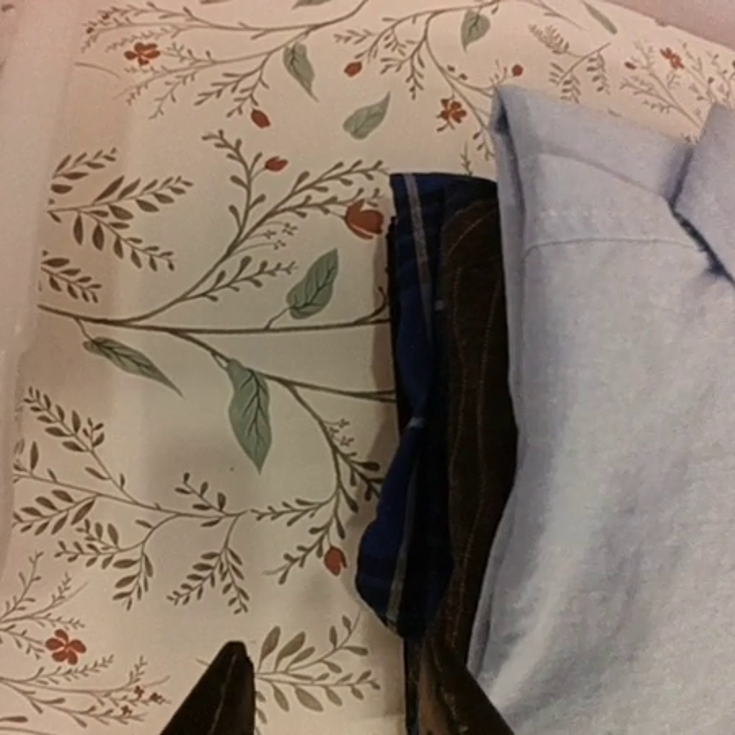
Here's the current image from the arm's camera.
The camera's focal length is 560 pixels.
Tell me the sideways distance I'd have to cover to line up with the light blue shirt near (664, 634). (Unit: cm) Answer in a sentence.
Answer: The left-right offset of the light blue shirt near (664, 634) with respect to the end effector is 7.0 cm to the right.
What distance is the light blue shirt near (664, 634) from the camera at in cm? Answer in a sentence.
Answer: Looking through the camera, the light blue shirt near (664, 634) is about 9.7 cm away.
